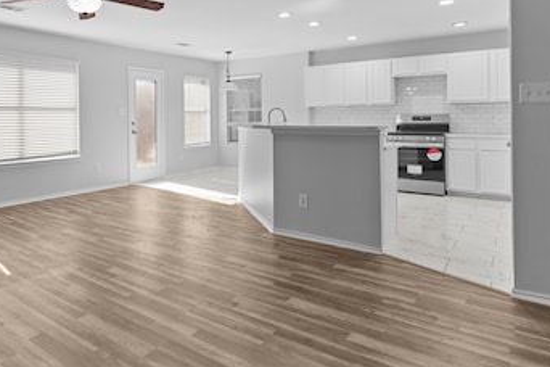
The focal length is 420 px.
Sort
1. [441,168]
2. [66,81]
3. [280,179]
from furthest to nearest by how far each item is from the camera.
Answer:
1. [441,168]
2. [66,81]
3. [280,179]

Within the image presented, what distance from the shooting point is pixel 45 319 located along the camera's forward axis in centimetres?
244

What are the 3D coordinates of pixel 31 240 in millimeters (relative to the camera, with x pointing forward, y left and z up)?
(3846, 2375, -571)

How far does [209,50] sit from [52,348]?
645cm

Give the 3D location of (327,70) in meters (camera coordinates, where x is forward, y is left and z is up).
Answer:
(7.85, -0.89, 2.09)

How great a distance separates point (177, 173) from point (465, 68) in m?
5.19

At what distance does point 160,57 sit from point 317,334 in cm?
643

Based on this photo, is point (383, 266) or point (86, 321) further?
point (383, 266)

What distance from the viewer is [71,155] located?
606 cm

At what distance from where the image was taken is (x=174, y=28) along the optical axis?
555 centimetres

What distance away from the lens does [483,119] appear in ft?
23.6

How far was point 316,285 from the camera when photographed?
10.7 ft

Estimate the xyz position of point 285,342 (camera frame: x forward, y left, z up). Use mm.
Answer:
(2457, -20, -818)

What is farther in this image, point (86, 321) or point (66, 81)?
point (66, 81)

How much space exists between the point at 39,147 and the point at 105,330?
4226mm

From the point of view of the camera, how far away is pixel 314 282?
130 inches

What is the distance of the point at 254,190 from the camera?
5308 mm

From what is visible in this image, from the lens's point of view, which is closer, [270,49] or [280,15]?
[280,15]

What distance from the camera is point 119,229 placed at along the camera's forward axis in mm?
4386

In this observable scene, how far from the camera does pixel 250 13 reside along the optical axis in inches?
199

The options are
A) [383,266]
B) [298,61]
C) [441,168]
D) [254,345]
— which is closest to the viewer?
[254,345]

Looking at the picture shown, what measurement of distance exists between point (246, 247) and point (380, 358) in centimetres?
183

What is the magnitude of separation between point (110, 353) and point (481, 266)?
2.97m
